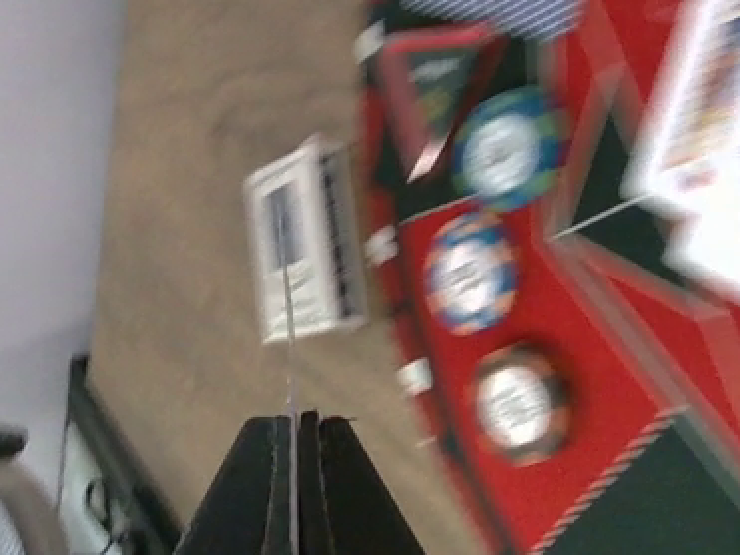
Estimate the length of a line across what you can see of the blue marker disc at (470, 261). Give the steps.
Actual size ≈ 4.5 cm
Opposite edges: (470, 212), (470, 332)
Apparent size = 332 - 212 = 120 px
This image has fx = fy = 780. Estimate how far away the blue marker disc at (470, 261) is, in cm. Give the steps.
Distance = focal length · actual size / apparent size = 780 · 4.5 / 120 = 29.2 cm
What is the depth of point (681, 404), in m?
0.226
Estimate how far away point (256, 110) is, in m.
0.452
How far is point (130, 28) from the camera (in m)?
0.630
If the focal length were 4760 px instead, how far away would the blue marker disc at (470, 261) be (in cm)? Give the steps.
Distance = focal length · actual size / apparent size = 4760 · 4.5 / 120 = 178.5 cm
